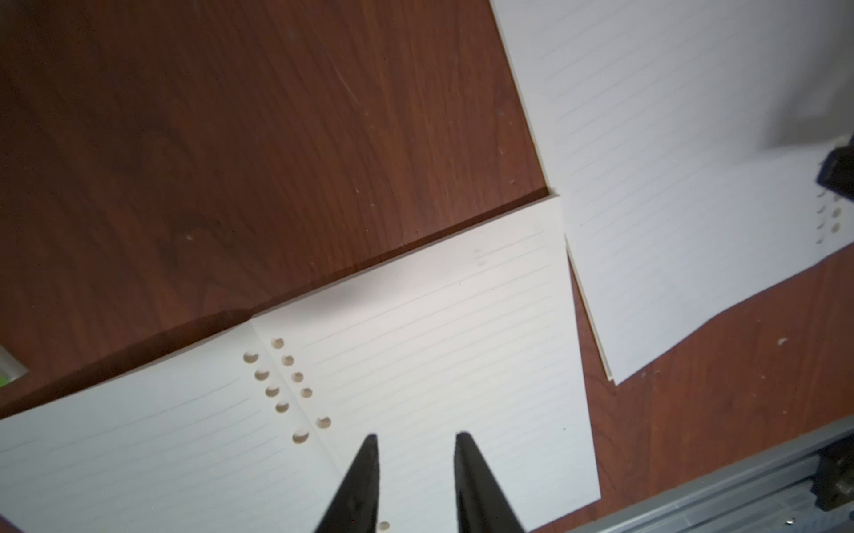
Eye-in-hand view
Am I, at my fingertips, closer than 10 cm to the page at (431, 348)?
yep

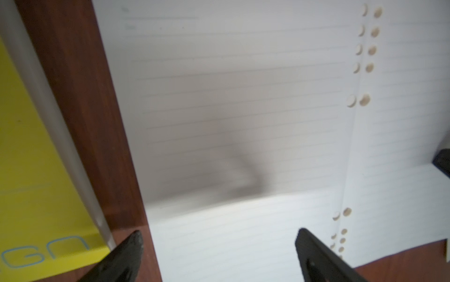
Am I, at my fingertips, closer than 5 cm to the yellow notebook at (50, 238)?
nope

